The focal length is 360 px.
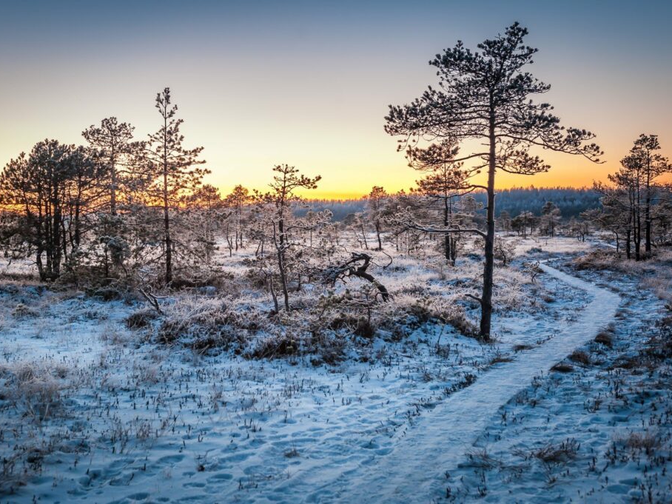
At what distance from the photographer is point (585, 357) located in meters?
9.88

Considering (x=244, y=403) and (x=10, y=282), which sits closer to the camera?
(x=244, y=403)

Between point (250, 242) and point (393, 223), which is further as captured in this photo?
point (250, 242)

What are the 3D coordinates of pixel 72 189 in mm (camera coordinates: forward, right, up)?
(24245, -17654, 4212)

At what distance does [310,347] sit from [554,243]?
65497mm

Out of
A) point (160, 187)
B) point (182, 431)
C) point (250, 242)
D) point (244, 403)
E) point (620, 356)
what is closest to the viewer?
point (182, 431)

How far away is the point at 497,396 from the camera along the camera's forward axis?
782cm

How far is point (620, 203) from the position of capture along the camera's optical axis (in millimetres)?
34435

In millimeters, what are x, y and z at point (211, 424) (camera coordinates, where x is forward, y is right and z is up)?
(6619, -2284, -3159)

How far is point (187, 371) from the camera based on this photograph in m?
9.46

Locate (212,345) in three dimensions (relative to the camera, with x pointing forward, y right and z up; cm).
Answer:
(1133, -389, -295)

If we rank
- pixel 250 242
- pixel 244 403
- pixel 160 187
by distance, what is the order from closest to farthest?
1. pixel 244 403
2. pixel 250 242
3. pixel 160 187

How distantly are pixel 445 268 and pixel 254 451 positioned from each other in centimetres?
2812

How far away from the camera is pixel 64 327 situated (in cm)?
1341

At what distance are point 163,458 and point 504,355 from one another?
942 centimetres

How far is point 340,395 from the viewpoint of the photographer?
326 inches

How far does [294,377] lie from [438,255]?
34804mm

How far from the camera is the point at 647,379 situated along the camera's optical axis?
25.8 feet

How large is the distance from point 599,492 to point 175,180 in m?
24.0

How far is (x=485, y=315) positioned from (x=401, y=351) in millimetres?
3645

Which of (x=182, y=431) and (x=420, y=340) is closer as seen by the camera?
(x=182, y=431)

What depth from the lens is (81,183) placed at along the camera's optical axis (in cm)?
2389

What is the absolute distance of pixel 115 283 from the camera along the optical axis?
778 inches
